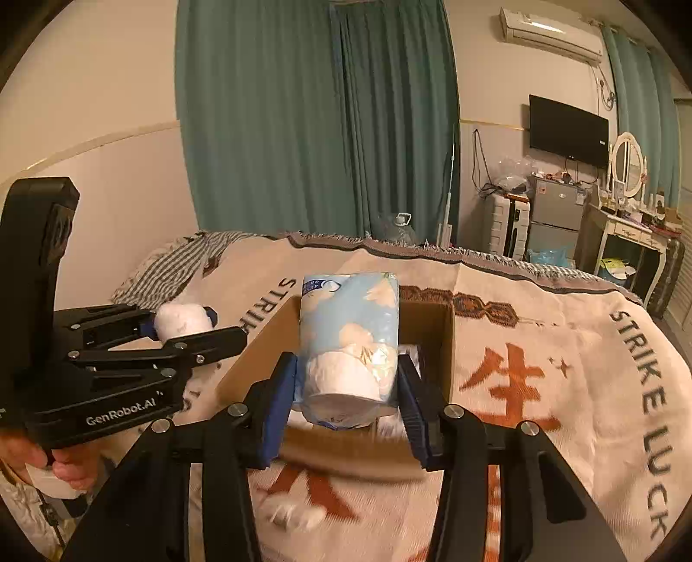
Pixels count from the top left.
Q: Please report the distance between the lens and the spot at pixel (x=258, y=349).
A: Maybe 299 mm.
Q: So how far away from us is the spot at pixel (x=295, y=209) in this picture?
A: Roughly 1572 mm.
Q: Depth order question: does the spot at pixel (x=488, y=131) come after the spot at pixel (x=490, y=284) going away from the camera?
A: Yes
